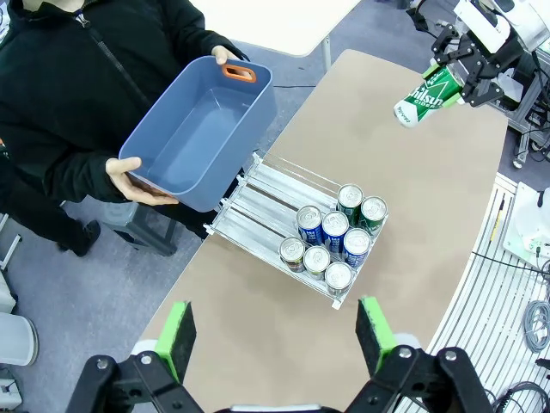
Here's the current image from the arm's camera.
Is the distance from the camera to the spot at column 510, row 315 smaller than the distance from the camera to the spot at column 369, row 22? yep
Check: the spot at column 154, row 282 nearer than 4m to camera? yep
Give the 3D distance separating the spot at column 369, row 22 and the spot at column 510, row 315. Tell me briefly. Around 2.516m, point to point.
